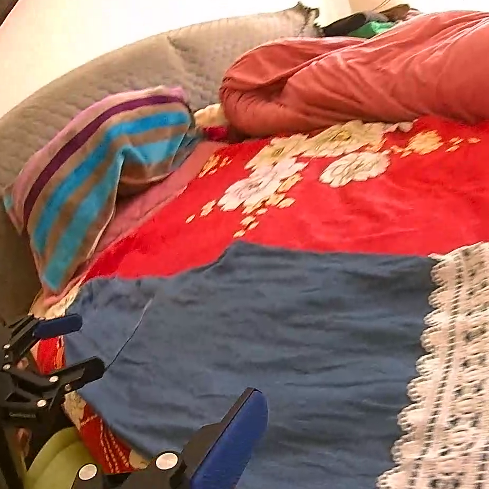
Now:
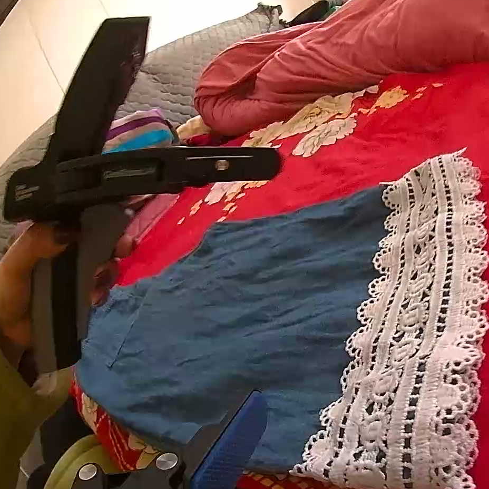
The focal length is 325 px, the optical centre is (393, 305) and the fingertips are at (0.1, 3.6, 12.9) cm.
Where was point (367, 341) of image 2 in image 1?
[421, 419]
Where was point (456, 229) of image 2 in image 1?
out of view
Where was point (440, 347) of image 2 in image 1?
out of view
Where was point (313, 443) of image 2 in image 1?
out of view
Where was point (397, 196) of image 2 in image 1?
[445, 273]
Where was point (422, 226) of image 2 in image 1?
[473, 314]
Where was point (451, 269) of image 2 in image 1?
out of view
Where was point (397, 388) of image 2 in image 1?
[463, 472]
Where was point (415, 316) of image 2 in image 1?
[470, 406]
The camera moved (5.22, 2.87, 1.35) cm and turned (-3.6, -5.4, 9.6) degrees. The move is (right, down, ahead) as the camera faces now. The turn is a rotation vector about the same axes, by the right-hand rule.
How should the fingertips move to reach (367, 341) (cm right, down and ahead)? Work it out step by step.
In image 1: (421, 419)
Lens distortion: small
With the camera's turn undone = (421, 419) rotated by (3.6, 5.4, -9.6) degrees = (468, 389)
Parallax in x = 468 - 367 = 101 px
Pixels from centre = 468 - 393 = 75 px
Depth = (focal length * move right - pixels from centre * move ahead) / parallax = (325 * 5.22 - 75 * 1.35) / 101 = (1696.5 - 101.25) / 101 = 1595.25 / 101 = 15.8 cm
Right of the camera = (x - centre x) * depth / focal length = (367 - 393) * 15.8 / 325 = -1.3 cm
Down from the camera = (y - centre y) * depth / focal length = (341 - 305) * 15.8 / 325 = 1.8 cm
Offset = (right, down, depth) - fingertips = (-1.3, 1.8, 15.8) - (0.1, 3.6, 12.9) = (-1.4, -1.8, 2.9) cm
Between the fingers? no
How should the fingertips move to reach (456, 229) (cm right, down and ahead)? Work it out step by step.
In image 1: out of view, so can't triangulate
Estimated depth ≈ 16.6 cm
Right of the camera = (x - centre x) * depth / focal length = (456 - 393) * 16.6 / 325 = 3.2 cm
Down from the camera = (y - centre y) * depth / focal length = (229 - 305) * 16.6 / 325 = -3.9 cm
Offset = (right, down, depth) - fingertips = (3.2, -3.9, 16.6) - (0.1, 3.6, 12.9) = (3.1, -7.5, 3.7) cm
Between the fingers? no
